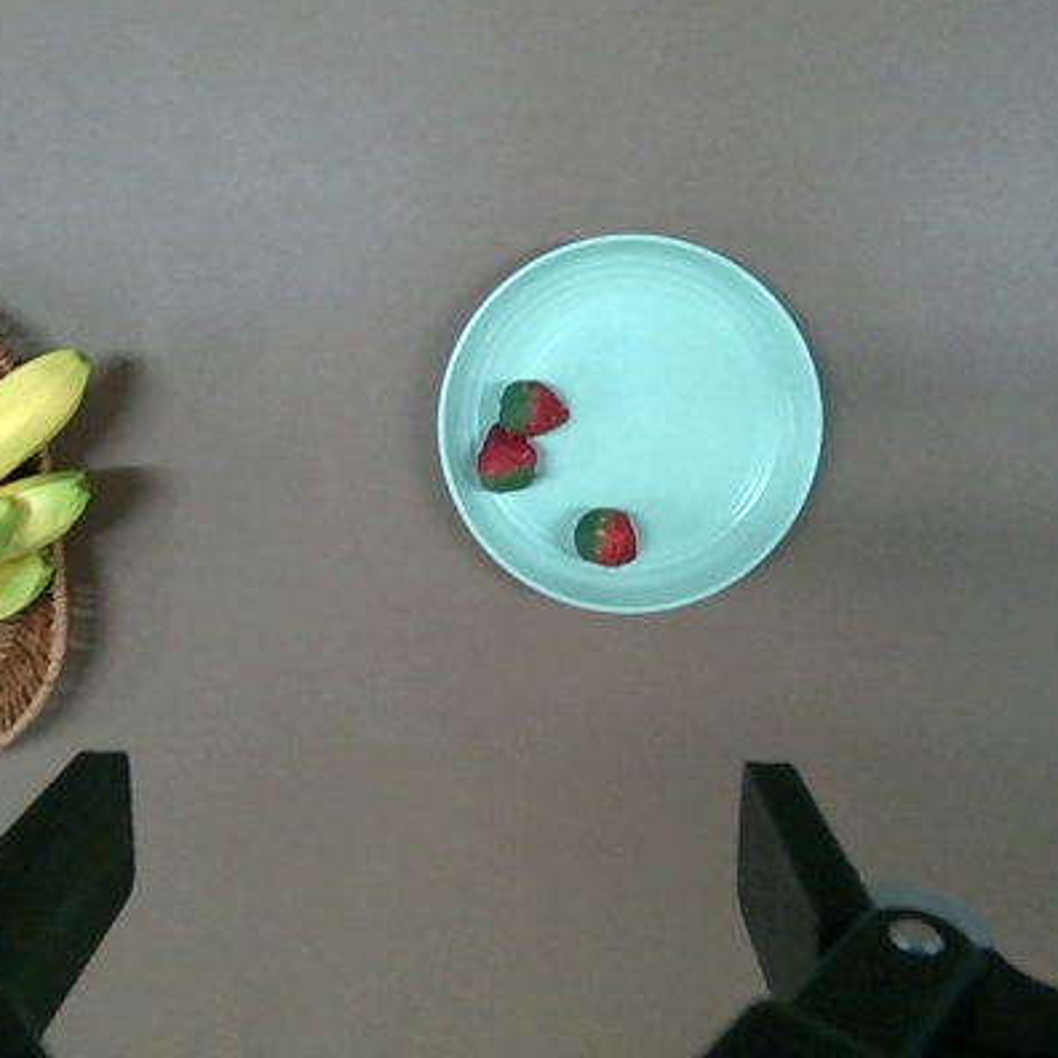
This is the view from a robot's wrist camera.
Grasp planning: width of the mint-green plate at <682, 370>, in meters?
0.198 m

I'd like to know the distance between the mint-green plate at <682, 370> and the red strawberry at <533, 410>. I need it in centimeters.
8.4 cm

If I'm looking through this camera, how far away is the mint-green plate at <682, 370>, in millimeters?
552 mm

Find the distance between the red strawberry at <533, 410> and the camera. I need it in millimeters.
539 mm

